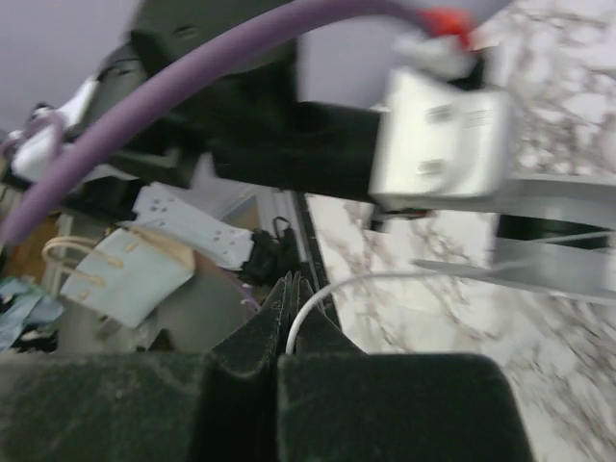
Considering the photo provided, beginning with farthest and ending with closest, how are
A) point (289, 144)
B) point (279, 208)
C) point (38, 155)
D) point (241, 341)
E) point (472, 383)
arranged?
point (279, 208)
point (38, 155)
point (289, 144)
point (241, 341)
point (472, 383)

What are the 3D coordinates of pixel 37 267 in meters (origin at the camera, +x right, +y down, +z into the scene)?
(-1.390, 0.173, 1.899)

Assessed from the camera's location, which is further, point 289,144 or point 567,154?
point 567,154

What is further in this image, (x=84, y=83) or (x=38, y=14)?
(x=84, y=83)

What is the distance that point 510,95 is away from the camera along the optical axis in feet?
1.911

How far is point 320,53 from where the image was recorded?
2.263 ft

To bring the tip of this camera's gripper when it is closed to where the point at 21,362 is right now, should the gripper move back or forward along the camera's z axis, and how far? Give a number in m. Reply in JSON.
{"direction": "back", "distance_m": 0.115}

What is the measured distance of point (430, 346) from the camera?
1.691ft

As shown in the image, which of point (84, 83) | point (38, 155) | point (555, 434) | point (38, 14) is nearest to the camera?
point (38, 155)

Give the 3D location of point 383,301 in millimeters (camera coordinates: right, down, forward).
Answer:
(113, 106, 586)

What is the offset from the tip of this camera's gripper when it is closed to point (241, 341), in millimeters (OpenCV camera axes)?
(-9, 4, -65)

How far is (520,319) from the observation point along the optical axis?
1.513 ft

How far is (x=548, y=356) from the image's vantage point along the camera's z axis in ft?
1.409

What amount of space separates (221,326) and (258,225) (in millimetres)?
230

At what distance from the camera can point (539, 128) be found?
21.08 inches

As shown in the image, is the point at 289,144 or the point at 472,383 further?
the point at 289,144

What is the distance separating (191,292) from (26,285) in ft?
4.664

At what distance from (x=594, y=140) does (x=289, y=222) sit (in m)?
0.519

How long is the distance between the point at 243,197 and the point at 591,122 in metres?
0.684

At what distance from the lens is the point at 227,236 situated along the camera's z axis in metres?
0.582

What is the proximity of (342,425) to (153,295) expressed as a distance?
98.1cm

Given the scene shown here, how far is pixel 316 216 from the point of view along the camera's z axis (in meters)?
0.748

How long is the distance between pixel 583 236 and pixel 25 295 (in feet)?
7.183

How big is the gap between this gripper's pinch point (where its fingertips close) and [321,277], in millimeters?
540

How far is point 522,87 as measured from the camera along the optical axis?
1.891ft

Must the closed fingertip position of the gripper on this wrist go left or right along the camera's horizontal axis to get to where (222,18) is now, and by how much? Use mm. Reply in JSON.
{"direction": "left", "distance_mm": 28}

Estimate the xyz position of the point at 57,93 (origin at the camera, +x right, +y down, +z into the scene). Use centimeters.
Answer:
(-45.5, -25.0, 67.1)
